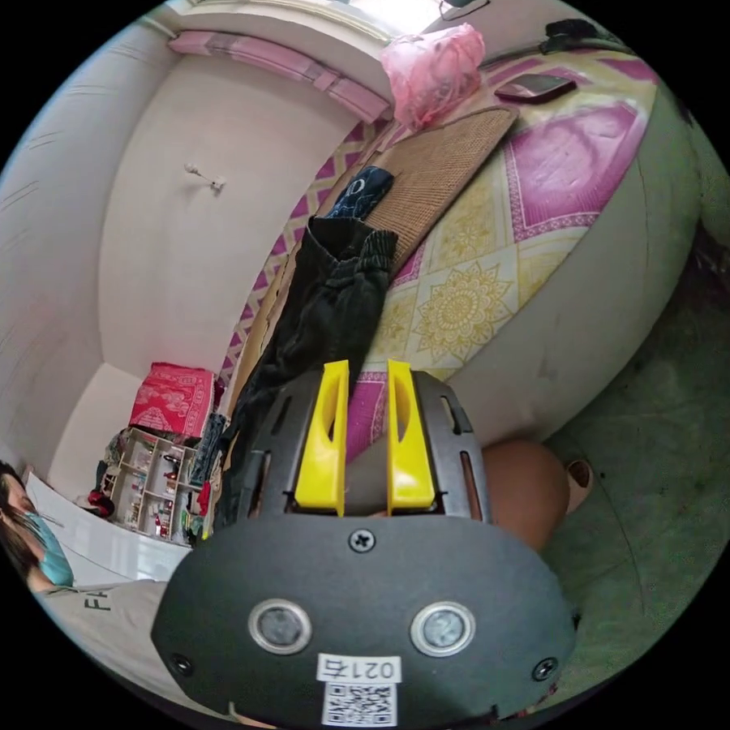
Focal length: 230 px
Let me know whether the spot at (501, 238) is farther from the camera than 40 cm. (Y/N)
N.
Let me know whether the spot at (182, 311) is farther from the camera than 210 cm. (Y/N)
Y.
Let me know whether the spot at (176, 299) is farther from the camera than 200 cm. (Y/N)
Y.
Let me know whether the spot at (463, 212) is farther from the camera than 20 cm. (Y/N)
Y.
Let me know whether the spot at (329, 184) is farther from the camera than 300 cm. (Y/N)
N.
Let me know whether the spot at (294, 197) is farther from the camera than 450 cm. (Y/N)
N.
